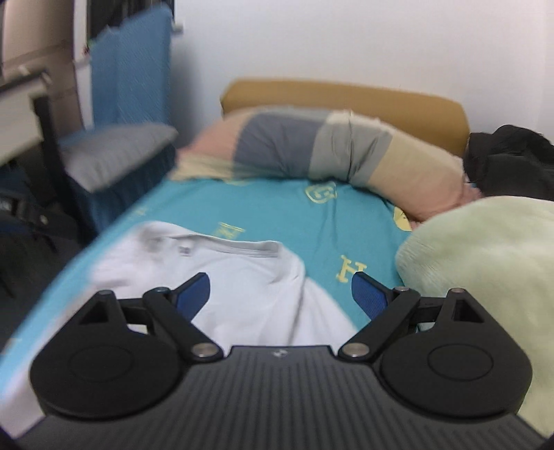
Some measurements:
Depth of the surface at column 416, row 210 from the viewer? That's 44.1 cm.
Depth of the surface at column 96, row 279 from the viewer? That's 25.1 cm.
Depth of the surface at column 397, row 234 from the viewer? That's 39.3 cm.
Depth of the surface at column 390, row 284 from the viewer? That's 31.1 cm.
Depth of the surface at column 276, row 31 from the viewer? That's 75.0 cm.
Depth of the surface at column 204, row 236 from the viewer? That's 33.9 cm.
